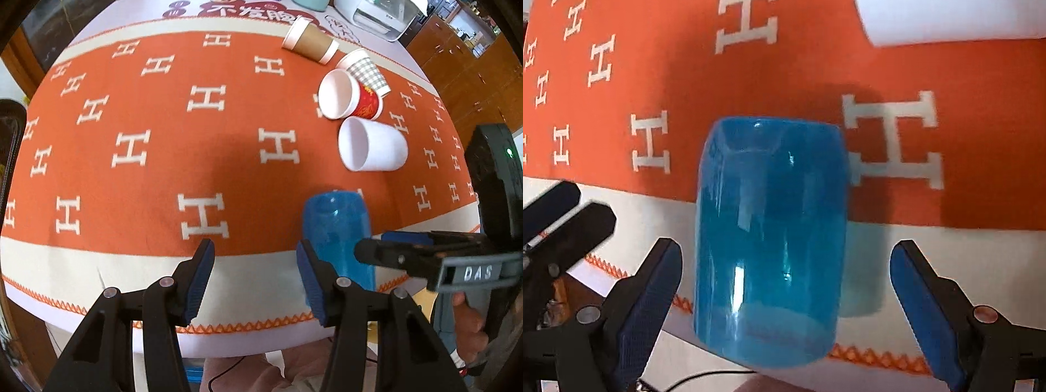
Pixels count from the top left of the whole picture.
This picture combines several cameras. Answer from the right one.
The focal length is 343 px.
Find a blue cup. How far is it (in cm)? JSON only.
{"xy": [771, 251], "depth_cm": 12.7}
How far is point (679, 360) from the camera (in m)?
1.321
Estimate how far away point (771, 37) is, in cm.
19.2
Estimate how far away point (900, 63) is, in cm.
15.6
